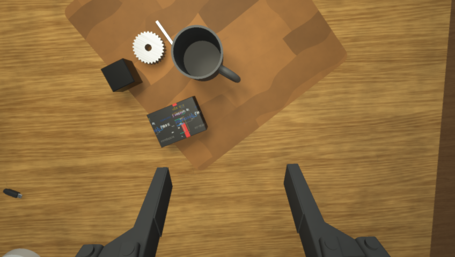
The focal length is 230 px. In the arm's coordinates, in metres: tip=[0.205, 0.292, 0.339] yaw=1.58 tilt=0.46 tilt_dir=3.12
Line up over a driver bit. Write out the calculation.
Driver bit: pixel (164, 32)
Where the gripper would land: (224, 116)
Offset right in the picture ≈ -0.096 m
Offset up in the picture ≈ 0.146 m
Picture right, in the arm's axes = (cos(yaw), sin(yaw)) = (cos(1.58), sin(1.58)) = (-0.009, 1.000)
Picture up, in the arm's axes = (-sin(yaw), cos(yaw)) = (-1.000, -0.009)
Move = offset right × picture right + offset up × picture up = -0.096 × (-0.009, 1.000) + 0.146 × (-1.000, -0.009) = (-0.145, -0.097) m
Goal = tip + move = (0.205, 0.292) + (-0.145, -0.097) = (0.060, 0.195) m
Length of the move = √((-0.145)² + (-0.097)²) = 0.174 m
Lined up before moving (within 0.02 m)? 0.174 ≥ 0.02, so no
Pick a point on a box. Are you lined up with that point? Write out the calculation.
Box: pixel (177, 121)
Where the gripper would land: (224, 116)
Offset right in the picture ≈ -0.077 m
Offset up in the picture ≈ -0.002 m
Picture right, in the arm's axes = (cos(yaw), sin(yaw)) = (cos(1.58), sin(1.58)) = (-0.009, 1.000)
Picture up, in the arm's axes = (-sin(yaw), cos(yaw)) = (-1.000, -0.009)
Move = offset right × picture right + offset up × picture up = -0.077 × (-0.009, 1.000) + (-0.002) × (-1.000, -0.009) = (0.003, -0.077) m
Goal = tip + move = (0.205, 0.292) + (0.003, -0.077) = (0.208, 0.215) m
Length of the move = √(0.003² + (-0.077)²) = 0.077 m
Lined up (within 0.02 m)? 0.077 ≥ 0.02, so no
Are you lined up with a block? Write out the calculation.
Block: pixel (122, 75)
Where the gripper would land: (224, 116)
Offset right in the picture ≈ -0.159 m
Offset up in the picture ≈ 0.074 m
Picture right, in the arm's axes = (cos(yaw), sin(yaw)) = (cos(1.58), sin(1.58)) = (-0.009, 1.000)
Picture up, in the arm's axes = (-sin(yaw), cos(yaw)) = (-1.000, -0.009)
Move = offset right × picture right + offset up × picture up = -0.159 × (-0.009, 1.000) + 0.074 × (-1.000, -0.009) = (-0.073, -0.160) m
Goal = tip + move = (0.205, 0.292) + (-0.073, -0.160) = (0.132, 0.132) m
Length of the move = √((-0.073)² + (-0.160)²) = 0.176 m
Lined up (within 0.02 m)? 0.176 ≥ 0.02, so no
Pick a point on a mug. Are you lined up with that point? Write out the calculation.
Mug: pixel (200, 54)
Where the gripper would land: (224, 116)
Offset right in the picture ≈ -0.038 m
Offset up in the picture ≈ 0.108 m
Picture right, in the arm's axes = (cos(yaw), sin(yaw)) = (cos(1.58), sin(1.58)) = (-0.009, 1.000)
Picture up, in the arm's axes = (-sin(yaw), cos(yaw)) = (-1.000, -0.009)
Move = offset right × picture right + offset up × picture up = -0.038 × (-0.009, 1.000) + 0.108 × (-1.000, -0.009) = (-0.108, -0.039) m
Goal = tip + move = (0.205, 0.292) + (-0.108, -0.039) = (0.097, 0.253) m
Length of the move = √((-0.108)² + (-0.039)²) = 0.115 m
Lined up (within 0.02 m)? 0.115 ≥ 0.02, so no
